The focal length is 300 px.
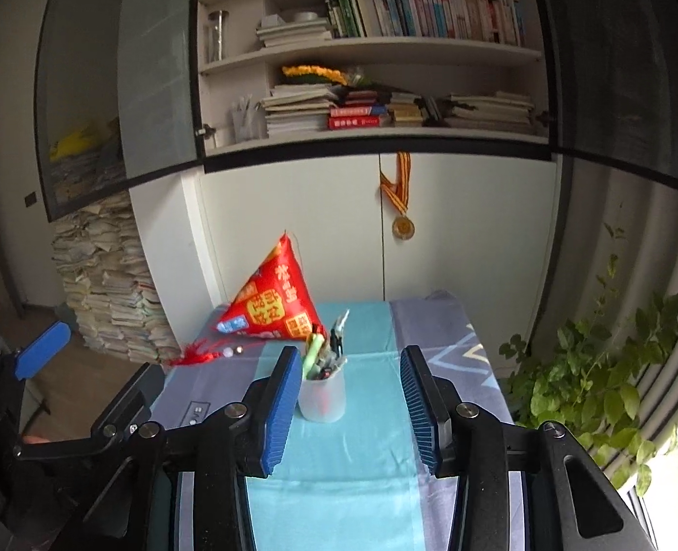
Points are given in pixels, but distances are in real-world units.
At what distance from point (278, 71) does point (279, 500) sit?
3.368ft

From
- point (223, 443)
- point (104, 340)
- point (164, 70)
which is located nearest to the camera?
point (223, 443)

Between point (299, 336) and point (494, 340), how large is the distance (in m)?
0.728

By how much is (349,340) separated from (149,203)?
0.715m

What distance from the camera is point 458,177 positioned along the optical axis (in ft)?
2.322

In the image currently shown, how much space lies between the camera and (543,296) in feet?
2.782

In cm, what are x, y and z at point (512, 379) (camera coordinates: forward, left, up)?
(64.3, -44.0, -26.7)

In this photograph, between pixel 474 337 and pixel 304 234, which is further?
pixel 304 234

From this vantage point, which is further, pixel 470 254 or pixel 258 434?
pixel 470 254

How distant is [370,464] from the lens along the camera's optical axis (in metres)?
0.324

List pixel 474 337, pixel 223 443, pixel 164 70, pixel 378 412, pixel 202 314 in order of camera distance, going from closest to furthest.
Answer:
1. pixel 223 443
2. pixel 378 412
3. pixel 474 337
4. pixel 164 70
5. pixel 202 314

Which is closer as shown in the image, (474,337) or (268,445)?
(268,445)

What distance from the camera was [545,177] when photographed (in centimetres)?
66.5

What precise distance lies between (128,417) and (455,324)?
0.569 meters

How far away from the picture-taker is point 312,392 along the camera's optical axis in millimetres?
359

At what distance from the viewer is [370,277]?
867 mm

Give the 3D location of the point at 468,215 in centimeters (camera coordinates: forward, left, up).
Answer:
(75.0, -34.9, 16.4)

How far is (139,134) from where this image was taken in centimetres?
68.9

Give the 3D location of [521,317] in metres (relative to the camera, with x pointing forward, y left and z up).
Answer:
(0.878, -0.615, -0.144)

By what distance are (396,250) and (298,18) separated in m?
0.802

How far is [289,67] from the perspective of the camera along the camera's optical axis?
728 mm

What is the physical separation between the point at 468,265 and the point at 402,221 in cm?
24.5

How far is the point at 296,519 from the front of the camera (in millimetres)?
260
